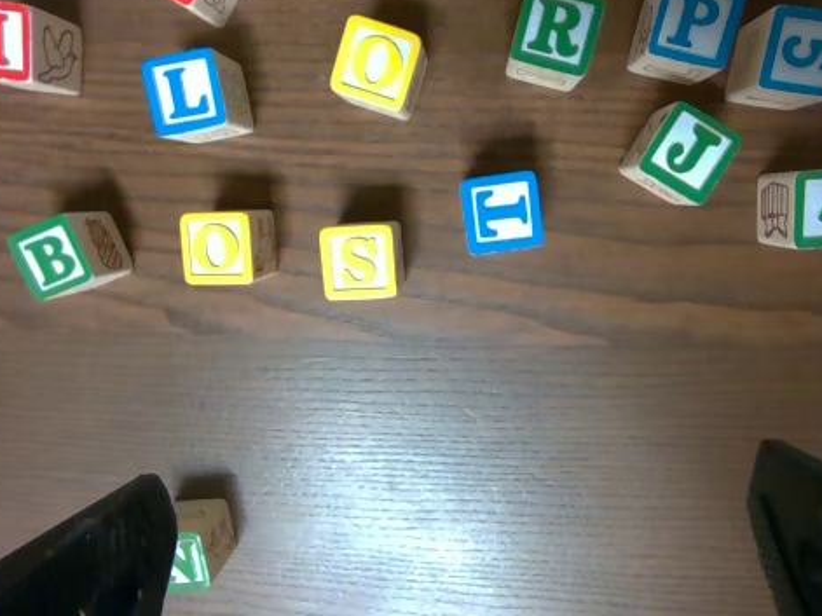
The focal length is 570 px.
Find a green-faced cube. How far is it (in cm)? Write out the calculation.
Location: (815, 203)
Edge pixels: (816, 171), (816, 248)
Size in pixels = 248 - 171 = 77 px
True size: about 3.0 cm
Depth = focal length * true size / size in pixels = 570 * 3.0 / 77 = 22.2 cm
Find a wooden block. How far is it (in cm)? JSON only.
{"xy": [20, 46], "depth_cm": 22.4}
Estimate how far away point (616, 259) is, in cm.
25.6
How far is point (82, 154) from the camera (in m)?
0.26
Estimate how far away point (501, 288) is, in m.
0.26
